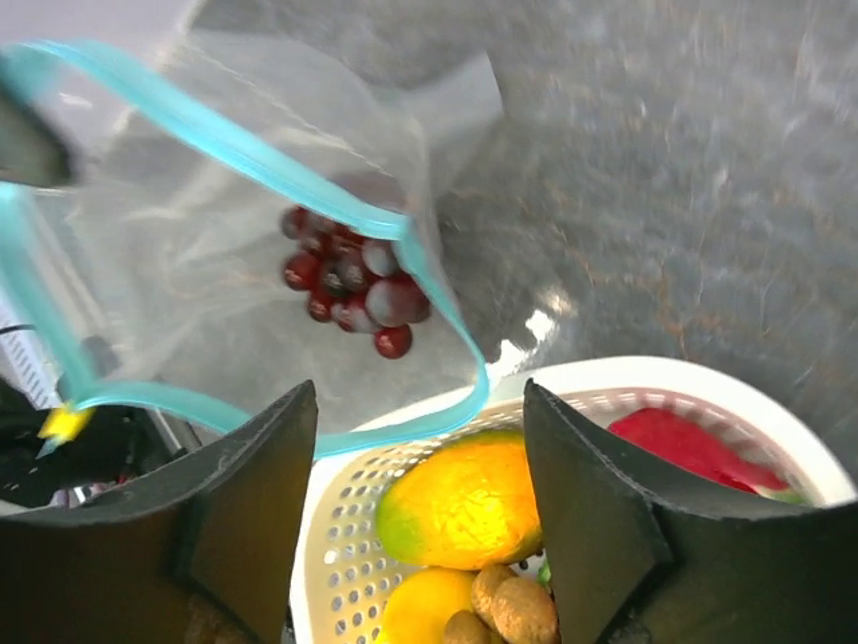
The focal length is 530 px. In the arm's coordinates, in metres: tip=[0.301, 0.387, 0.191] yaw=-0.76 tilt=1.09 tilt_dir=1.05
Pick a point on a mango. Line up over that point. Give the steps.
Mango: pixel (463, 503)
Spot straight below the gripper: (501, 401)
Gap right in the picture ≈ -0.026 m
Gap up in the picture ≈ -0.047 m
Picture right, in the arm's axes = (cos(yaw), sin(yaw)) = (cos(-0.76), sin(-0.76)) = (0.725, -0.689)
Picture up, in the arm's axes = (-sin(yaw), cos(yaw)) = (0.689, 0.725)
Move = gap right * picture right + gap up * picture up = -0.026 * (0.725, -0.689) + (-0.047) * (0.689, 0.725) = (-0.051, -0.016) m
Goal = tip + move = (0.301, 0.387) + (-0.051, -0.016) = (0.250, 0.371) m
Distance to move = sqrt((-0.051)^2 + (-0.016)^2) = 0.053 m
Already lined up (within 0.02 m)? 0.053 >= 0.02, so no
